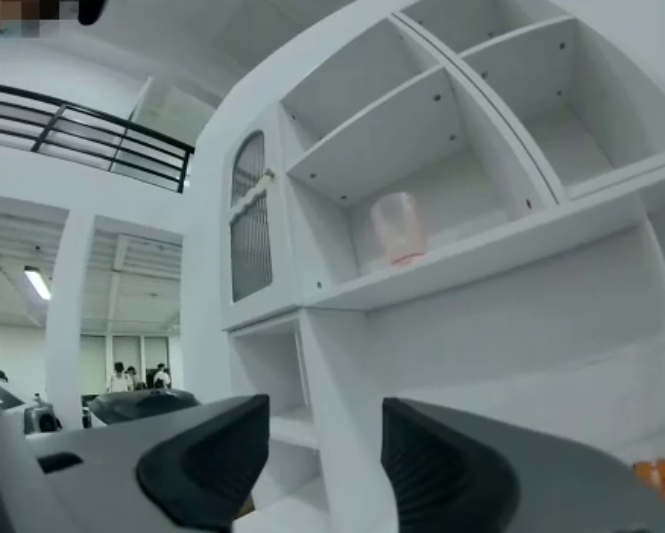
How much distance separates the camera from the surface at [316, 76]? Round it. 57 cm
Given 70 cm, is the surface at [427, 324] nearer the camera than that? Yep
I'm trying to figure out if the surface at [325, 87] or the surface at [176, 119] is closer to the camera. Which? The surface at [325, 87]
Compared with the surface at [208, 340], is the surface at [313, 216] closer to the camera? Yep
Can you tell if the surface at [503, 283] is more than 20 cm away from the camera? Yep
How far apart, point to point, are the surface at [313, 216] and the surface at [503, 283]? Round it. 44 cm
Any idea how far the surface at [316, 76] is from the surface at [427, 324]? Round it. 73 cm
